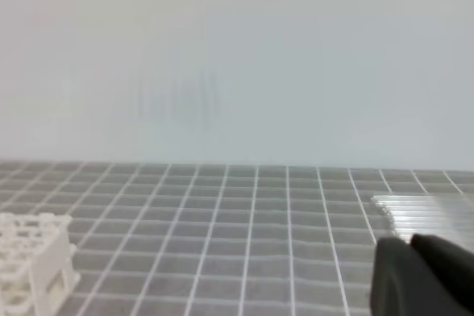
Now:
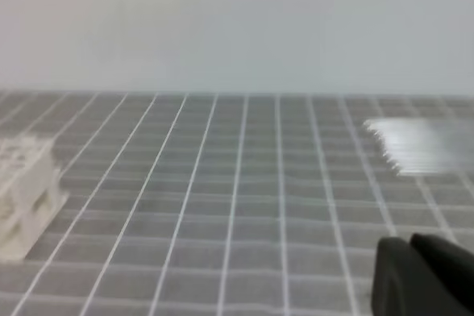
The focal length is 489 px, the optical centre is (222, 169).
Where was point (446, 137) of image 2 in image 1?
[455, 215]
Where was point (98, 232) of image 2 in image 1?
[110, 314]
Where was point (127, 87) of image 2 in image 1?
[141, 158]
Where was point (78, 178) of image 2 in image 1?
[91, 255]
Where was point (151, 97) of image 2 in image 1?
[164, 167]
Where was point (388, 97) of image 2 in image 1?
[395, 171]
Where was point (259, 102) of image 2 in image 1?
[269, 174]
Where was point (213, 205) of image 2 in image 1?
[223, 285]
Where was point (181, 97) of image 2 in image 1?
[194, 167]
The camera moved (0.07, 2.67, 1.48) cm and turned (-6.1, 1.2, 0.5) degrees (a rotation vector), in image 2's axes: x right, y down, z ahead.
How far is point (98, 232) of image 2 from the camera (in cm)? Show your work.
Same point in image 1: (110, 314)
Lens distortion: small
Without the rotation = (110, 314) rotated by (6.1, -1.2, -0.5) degrees = (103, 260)
Parallax in y = 260 - 232 = 28 px
Pixels from centre = 260 - 169 = 91 px
Depth = (focal length * move down - pixels from centre * move ahead) / parallax = (489 * 2.67 - 91 * 1.48) / 28 = (1305.63 - 134.68) / 28 = 1170.95 / 28 = 41.8 cm
